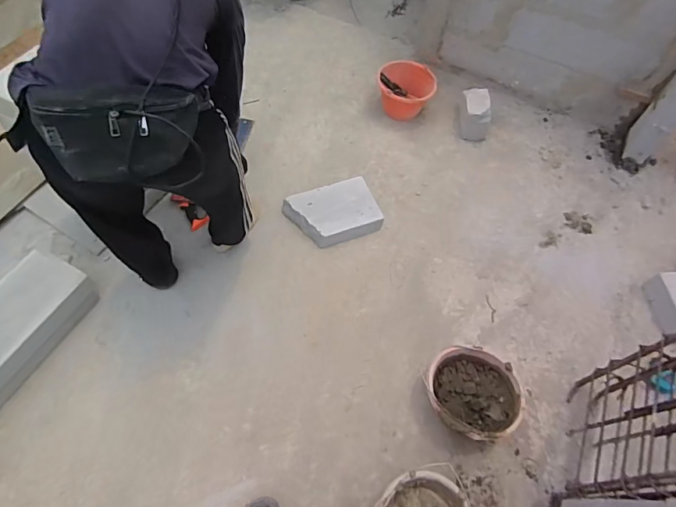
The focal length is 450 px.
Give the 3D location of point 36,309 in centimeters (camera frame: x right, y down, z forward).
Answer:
(-89.9, 16.0, 136.3)

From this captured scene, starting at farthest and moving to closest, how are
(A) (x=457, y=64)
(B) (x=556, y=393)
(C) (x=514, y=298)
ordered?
(A) (x=457, y=64)
(C) (x=514, y=298)
(B) (x=556, y=393)

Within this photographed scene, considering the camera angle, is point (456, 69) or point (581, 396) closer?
point (581, 396)

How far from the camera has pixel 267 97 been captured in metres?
1.996

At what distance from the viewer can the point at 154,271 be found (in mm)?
1412

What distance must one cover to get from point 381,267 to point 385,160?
0.519m

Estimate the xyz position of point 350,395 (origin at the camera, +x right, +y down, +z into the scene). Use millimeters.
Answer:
(38, 419, 1400)

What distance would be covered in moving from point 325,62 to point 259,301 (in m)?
1.253

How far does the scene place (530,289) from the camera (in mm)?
1576

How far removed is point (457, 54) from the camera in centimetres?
205.1

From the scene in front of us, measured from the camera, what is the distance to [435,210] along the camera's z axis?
1.739 m

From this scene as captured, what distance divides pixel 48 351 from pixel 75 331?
91 mm

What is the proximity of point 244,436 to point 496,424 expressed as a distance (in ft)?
2.305

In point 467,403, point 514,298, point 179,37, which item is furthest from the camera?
point 514,298

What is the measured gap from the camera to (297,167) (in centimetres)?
180.8

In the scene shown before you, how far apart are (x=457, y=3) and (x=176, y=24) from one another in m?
1.540

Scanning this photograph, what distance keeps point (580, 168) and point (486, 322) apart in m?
0.859

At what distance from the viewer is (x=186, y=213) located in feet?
5.484

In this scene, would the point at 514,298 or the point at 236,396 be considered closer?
the point at 236,396

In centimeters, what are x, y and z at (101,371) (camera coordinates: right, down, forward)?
(-72.7, 35.6, 142.6)

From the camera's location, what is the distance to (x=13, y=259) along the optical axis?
5.407 feet

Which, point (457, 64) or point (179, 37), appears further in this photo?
point (457, 64)

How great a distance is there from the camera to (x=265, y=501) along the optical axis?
1.263 meters
